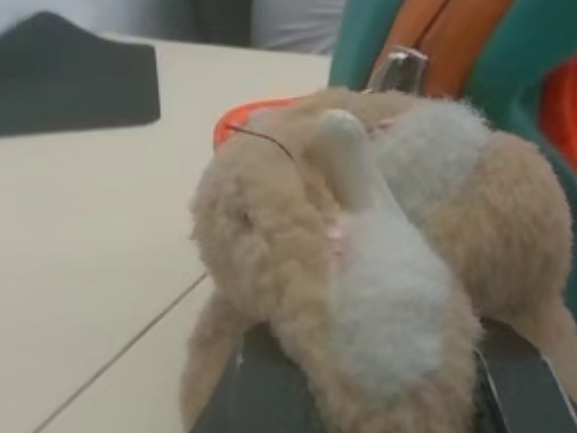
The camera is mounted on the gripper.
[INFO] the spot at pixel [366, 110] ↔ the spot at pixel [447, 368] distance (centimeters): 4
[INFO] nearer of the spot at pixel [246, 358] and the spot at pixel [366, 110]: spot at pixel [246, 358]
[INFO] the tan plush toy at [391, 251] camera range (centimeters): 8
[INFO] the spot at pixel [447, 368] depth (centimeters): 7
